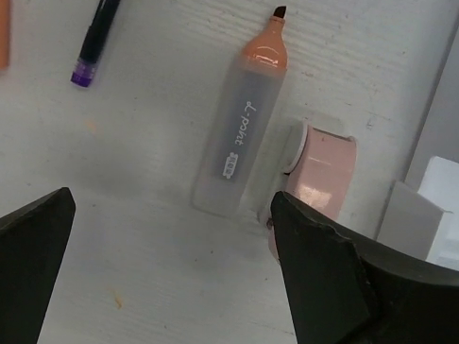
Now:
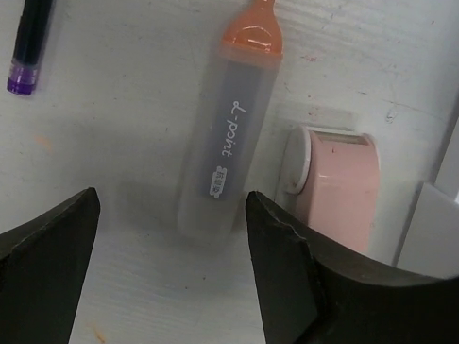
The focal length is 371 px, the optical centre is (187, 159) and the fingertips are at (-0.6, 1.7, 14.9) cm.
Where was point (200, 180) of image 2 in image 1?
[216, 164]
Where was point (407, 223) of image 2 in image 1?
[383, 213]
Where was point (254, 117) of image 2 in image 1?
[262, 115]
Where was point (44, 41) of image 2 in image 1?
[104, 46]
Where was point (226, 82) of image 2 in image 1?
[242, 87]
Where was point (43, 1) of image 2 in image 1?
[107, 16]
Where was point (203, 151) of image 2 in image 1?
[220, 141]
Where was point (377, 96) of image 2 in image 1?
[359, 108]
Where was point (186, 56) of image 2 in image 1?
[212, 66]
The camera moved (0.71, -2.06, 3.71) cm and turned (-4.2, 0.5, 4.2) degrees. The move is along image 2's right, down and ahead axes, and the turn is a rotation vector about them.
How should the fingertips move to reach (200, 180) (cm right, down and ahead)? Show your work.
In image 1: (216, 164)
Lens distortion: small
Without the rotation = (216, 164) rotated by (4.2, -0.5, -4.2) degrees = (212, 135)
Shift in y = 135 - 180 = -45 px
Pixels from centre = 135 - 159 = -24 px
Depth = (focal length * move down - pixels from centre * move ahead) / shift = (371 * (-2.06) - (-24) * 3.71) / (-45) = (-764.26 - (-89.04)) / (-45) = -675.22 / (-45) = 15.0 cm
Right of the camera = (x - centre x) * depth / focal length = (200 - 187) * 15.0 / 371 = 0.5 cm
Down from the camera = (y - centre y) * depth / focal length = (180 - 159) * 15.0 / 371 = 0.8 cm
From the fingertips = (right, down, depth) - fingertips = (0.5, 0.8, 15.0) - (-0.6, 1.7, 14.9) = (1.1, -0.9, 0.1) cm
Is that point where the fingertips would close? maybe
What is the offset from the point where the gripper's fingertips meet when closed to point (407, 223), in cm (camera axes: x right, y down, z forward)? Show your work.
In image 1: (383, 213)
Lens distortion: small
Without the rotation = (383, 213) rotated by (4.2, -0.5, -4.2) degrees = (380, 171)
Shift in y = 171 - 223 = -52 px
Pixels from centre = 171 - 159 = 12 px
Depth = (focal length * move down - pixels from centre * move ahead) / shift = (371 * (-2.06) - 12 * 3.71) / (-52) = (-764.26 - 44.52) / (-52) = -808.78 / (-52) = 15.6 cm
Right of the camera = (x - centre x) * depth / focal length = (407 - 187) * 15.6 / 371 = 9.3 cm
Down from the camera = (y - centre y) * depth / focal length = (223 - 159) * 15.6 / 371 = 2.7 cm
From the fingertips = (right, down, depth) - fingertips = (9.3, 2.7, 15.6) - (-0.6, 1.7, 14.9) = (9.9, 1.0, 0.7) cm
Is that point where the fingertips would close? no
